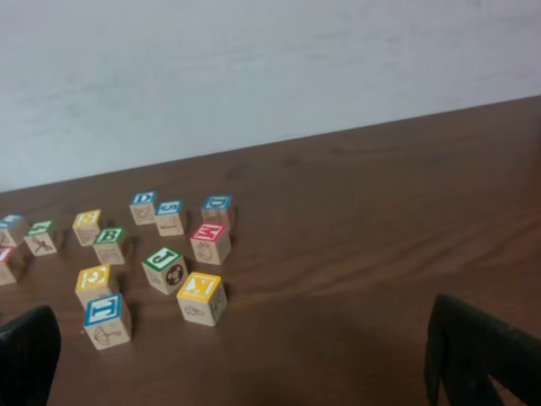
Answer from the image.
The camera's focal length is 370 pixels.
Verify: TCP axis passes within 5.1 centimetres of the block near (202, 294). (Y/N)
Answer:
N
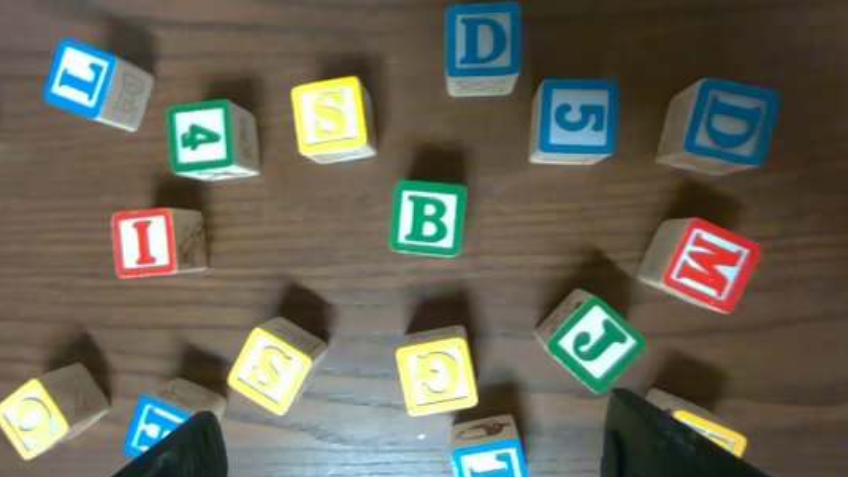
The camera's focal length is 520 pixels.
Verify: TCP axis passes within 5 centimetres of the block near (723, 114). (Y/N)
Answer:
N
